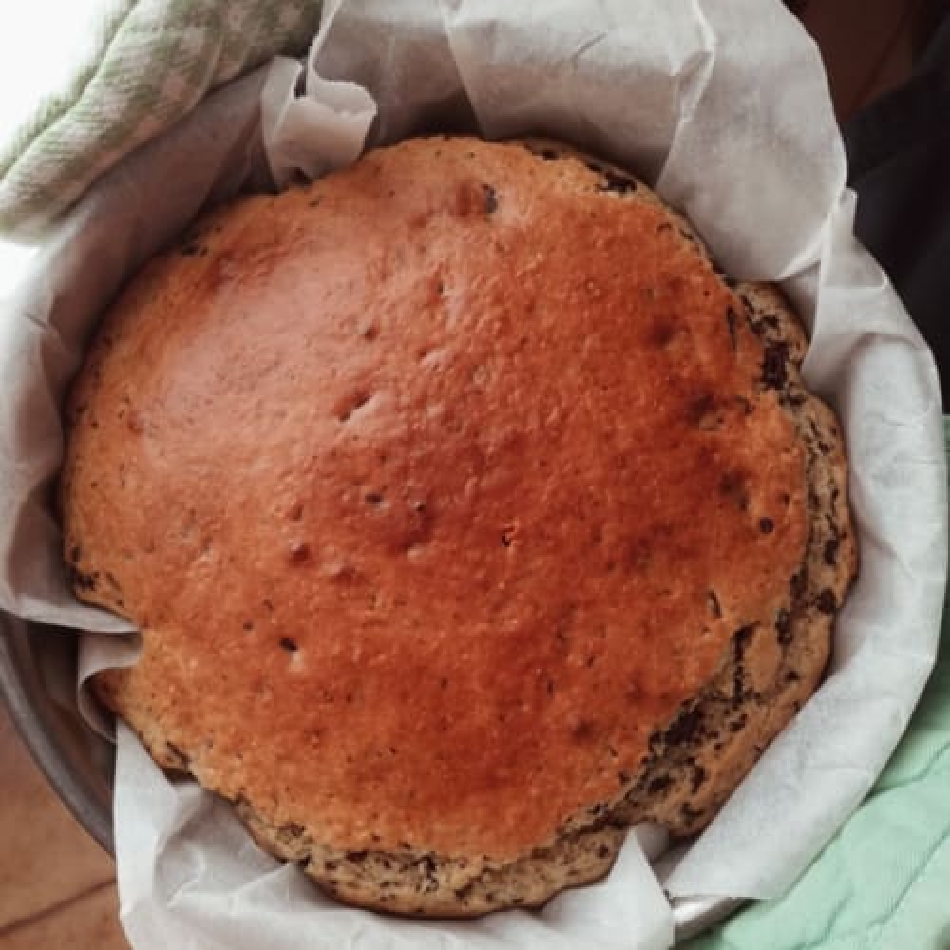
Q1. Is the breadth of the round cake smaller than 20 inches? Answer yes or no.
A1. Yes.

Q2. How far from the camera would you say the round cake is, in inches? A rough figure will do. Reply in plain English.
A2. The estimated depth of the round cake from the camera is 21 inches.

